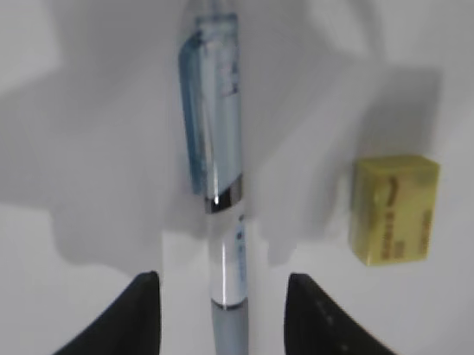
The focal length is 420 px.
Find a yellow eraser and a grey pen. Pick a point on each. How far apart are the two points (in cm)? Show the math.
Yellow eraser: pixel (395, 187), depth ≈ 12.6 cm
Grey pen: pixel (208, 56), depth ≈ 10.9 cm
Difference across the image ≈ 6.4 cm
Depth difference = 12.6 − 10.9 = 1.7 cm
Straight-line distance = √(difference across the image² + depth difference²) = √(6.4² + 1.7²) = 6.6 cm
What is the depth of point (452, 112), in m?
0.132
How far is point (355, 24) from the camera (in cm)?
11.8
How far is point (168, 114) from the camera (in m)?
0.119
